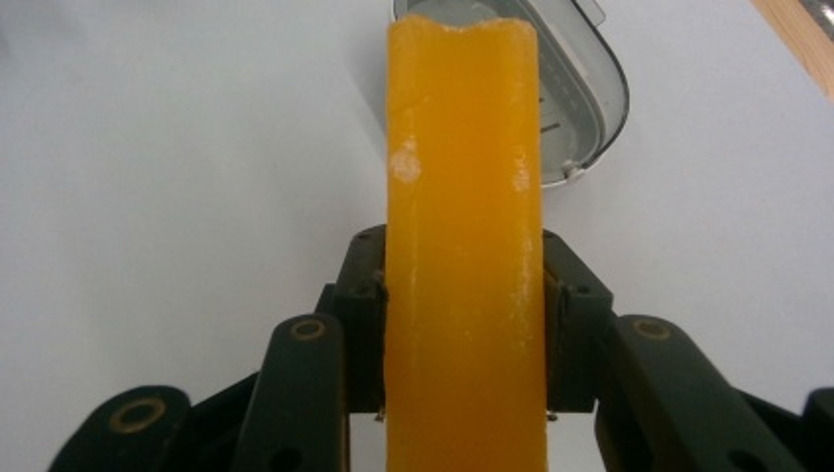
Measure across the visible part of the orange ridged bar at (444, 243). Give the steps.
True size ≈ 2.9 cm
Edge pixels: (386, 243), (539, 243)
Size in pixels = 539 − 386 = 153 px
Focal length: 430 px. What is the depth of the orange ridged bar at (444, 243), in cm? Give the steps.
Distance from the camera = focal length × true size ÷ size in pixels = 430 × 2.9 ÷ 153 = 8.2 cm
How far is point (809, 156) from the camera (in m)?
0.26
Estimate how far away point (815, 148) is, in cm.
26.2
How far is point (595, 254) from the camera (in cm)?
23.5
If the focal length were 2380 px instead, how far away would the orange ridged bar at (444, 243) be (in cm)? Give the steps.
Distance from the camera = focal length × true size ÷ size in pixels = 2380 × 2.9 ÷ 153 = 45.1 cm
